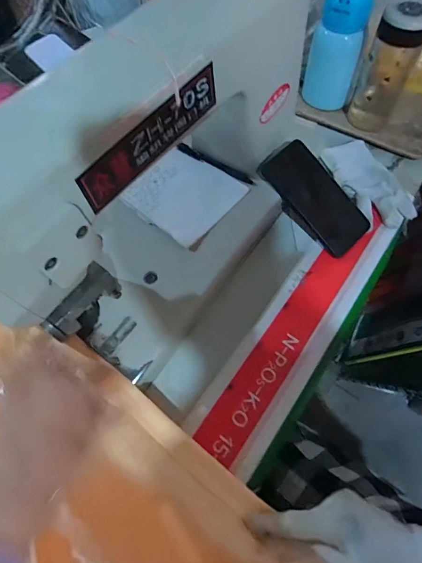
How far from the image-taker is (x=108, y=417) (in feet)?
1.26

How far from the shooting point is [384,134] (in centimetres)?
60.2

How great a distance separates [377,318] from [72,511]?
967 mm

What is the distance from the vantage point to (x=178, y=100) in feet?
0.99

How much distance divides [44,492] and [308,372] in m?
0.31

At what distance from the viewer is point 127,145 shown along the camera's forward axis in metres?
0.28

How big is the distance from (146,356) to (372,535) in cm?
27.0

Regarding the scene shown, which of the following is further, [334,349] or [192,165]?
[334,349]

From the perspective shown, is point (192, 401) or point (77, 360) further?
point (192, 401)

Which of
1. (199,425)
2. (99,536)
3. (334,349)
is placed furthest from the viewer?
(334,349)

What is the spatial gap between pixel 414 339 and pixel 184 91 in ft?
2.94

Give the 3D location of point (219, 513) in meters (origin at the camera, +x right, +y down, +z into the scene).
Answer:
(0.008, 0.222, 0.365)

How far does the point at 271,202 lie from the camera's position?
0.50m

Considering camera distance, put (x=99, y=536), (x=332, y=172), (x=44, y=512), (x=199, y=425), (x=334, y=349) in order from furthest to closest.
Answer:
(x=334, y=349) → (x=332, y=172) → (x=199, y=425) → (x=99, y=536) → (x=44, y=512)

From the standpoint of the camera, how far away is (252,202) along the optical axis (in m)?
0.49

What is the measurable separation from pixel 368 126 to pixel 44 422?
0.61 m

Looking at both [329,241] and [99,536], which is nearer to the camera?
[99,536]

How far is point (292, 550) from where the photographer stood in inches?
13.51

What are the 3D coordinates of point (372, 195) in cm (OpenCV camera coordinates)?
(24.0, -12.8, 53.1)

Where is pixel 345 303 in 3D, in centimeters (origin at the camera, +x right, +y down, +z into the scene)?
(17.5, 2.7, 47.4)

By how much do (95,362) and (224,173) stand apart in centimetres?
30.7

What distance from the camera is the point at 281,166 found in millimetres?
478

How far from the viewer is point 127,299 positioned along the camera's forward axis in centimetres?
44.9
